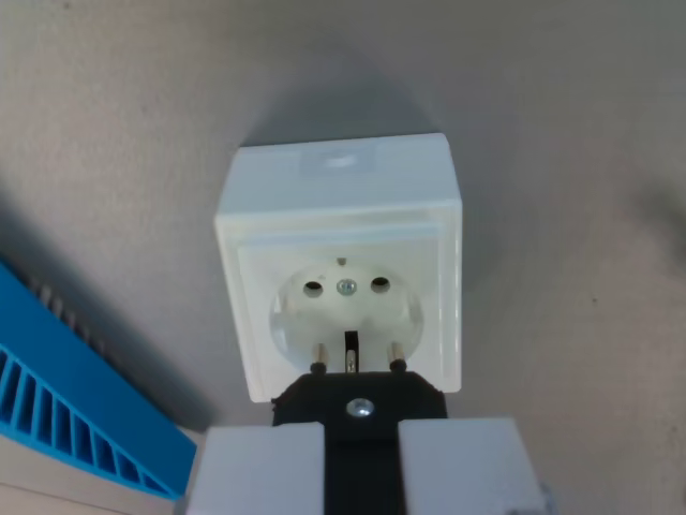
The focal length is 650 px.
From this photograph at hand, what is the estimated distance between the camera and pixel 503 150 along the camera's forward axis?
7.74 inches

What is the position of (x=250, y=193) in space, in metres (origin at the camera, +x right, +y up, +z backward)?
(-0.025, 0.018, -0.169)

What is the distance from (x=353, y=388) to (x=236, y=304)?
0.061m

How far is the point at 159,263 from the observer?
22.1 centimetres

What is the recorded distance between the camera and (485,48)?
7.17 inches

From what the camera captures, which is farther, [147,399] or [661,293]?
[147,399]

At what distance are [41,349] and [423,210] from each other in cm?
13.4

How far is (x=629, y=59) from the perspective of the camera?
0.182 m

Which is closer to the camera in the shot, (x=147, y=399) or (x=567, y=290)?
(x=567, y=290)

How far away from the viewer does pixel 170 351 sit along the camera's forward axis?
0.789 feet

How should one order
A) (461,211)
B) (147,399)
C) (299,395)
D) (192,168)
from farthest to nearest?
(147,399) → (192,168) → (461,211) → (299,395)

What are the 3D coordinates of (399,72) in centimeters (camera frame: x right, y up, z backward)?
(1.5, 5.4, -18.6)

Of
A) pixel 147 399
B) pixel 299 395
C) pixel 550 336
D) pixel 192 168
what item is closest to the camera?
pixel 299 395

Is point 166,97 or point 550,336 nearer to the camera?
point 166,97

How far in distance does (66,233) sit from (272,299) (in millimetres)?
90

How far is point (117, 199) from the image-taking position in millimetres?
209

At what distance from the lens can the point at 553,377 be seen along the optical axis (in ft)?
0.790

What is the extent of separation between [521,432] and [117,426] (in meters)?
0.149

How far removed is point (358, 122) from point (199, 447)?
0.491ft

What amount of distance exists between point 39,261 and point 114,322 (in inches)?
1.28

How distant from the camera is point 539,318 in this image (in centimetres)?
22.7

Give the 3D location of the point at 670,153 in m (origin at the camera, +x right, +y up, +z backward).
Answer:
(0.096, 0.033, -0.196)

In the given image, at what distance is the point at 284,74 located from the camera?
0.614 ft
